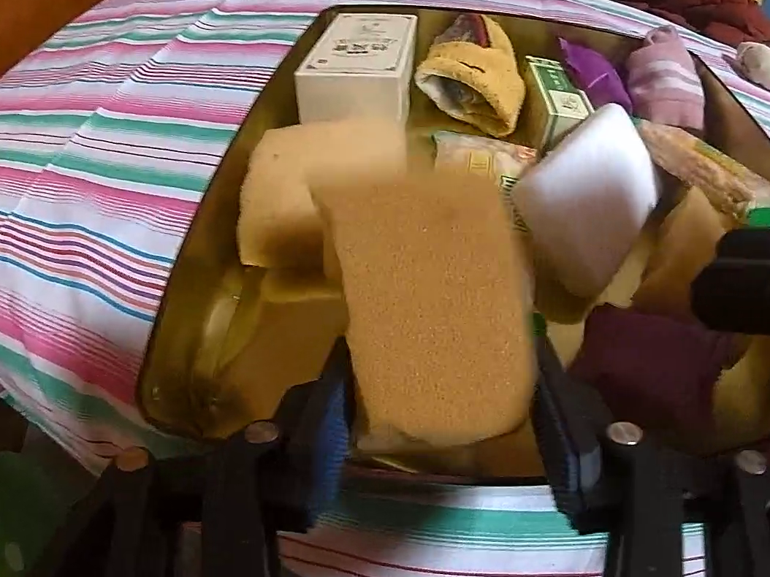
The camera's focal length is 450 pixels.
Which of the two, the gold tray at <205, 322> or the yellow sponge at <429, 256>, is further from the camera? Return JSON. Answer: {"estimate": "gold tray"}
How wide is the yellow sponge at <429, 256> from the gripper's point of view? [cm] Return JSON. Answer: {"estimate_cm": 3.8}
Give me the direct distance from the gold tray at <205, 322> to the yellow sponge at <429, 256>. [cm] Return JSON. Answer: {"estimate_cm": 10.0}
